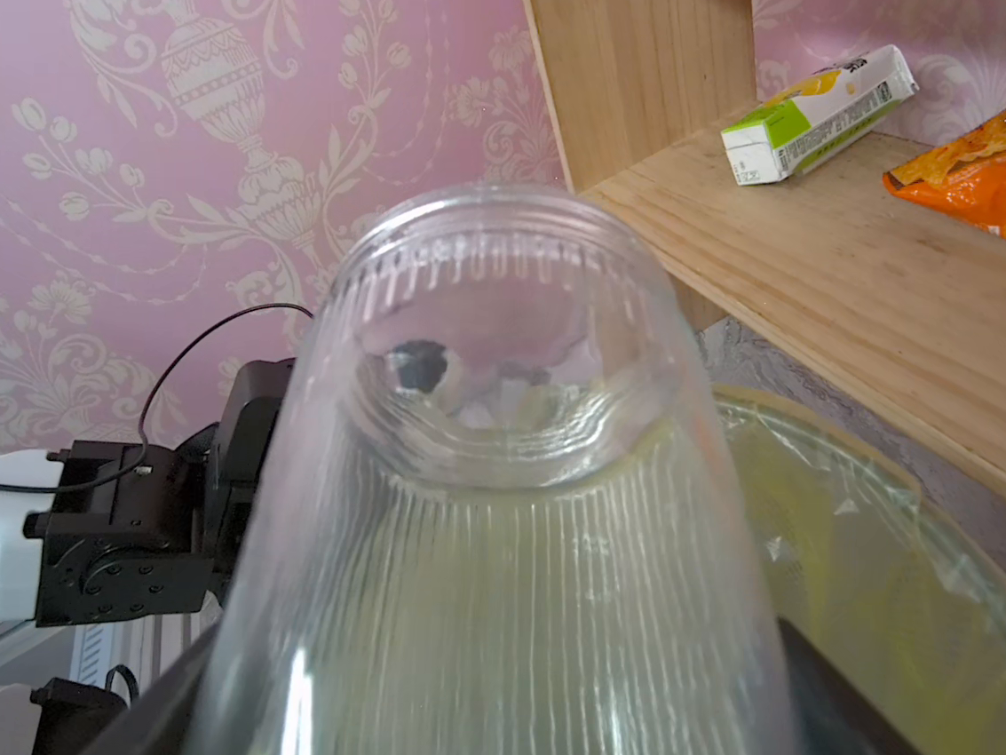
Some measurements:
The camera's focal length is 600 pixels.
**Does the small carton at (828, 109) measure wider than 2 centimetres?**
Yep

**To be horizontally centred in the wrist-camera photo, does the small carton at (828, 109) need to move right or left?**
Left

